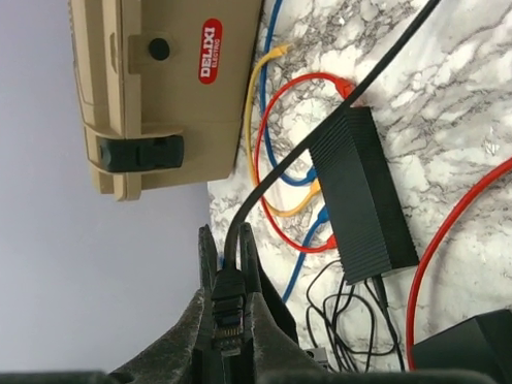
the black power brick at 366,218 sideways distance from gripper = right 10cm
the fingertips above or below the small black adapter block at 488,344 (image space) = above
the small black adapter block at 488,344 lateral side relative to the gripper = right
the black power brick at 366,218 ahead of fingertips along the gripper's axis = 15cm
